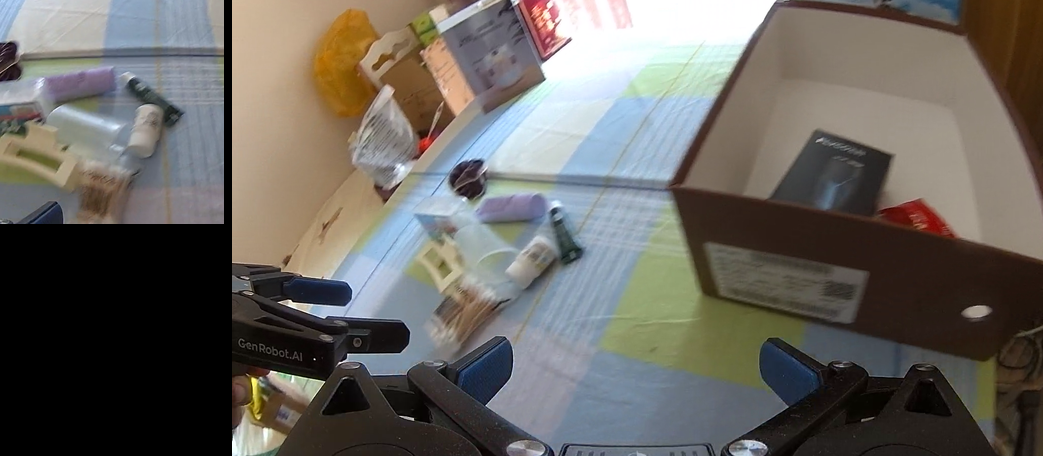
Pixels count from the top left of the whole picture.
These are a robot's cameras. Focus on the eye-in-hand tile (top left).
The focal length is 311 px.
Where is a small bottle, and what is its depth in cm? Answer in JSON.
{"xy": [145, 130], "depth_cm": 29.6}
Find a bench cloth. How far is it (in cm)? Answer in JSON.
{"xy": [160, 4], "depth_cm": 43.5}
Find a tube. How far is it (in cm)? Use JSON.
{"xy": [155, 101], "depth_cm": 33.5}
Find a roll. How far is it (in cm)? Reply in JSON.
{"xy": [82, 83], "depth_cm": 32.8}
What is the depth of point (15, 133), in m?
0.302
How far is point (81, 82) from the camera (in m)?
0.328
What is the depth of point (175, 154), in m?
0.312
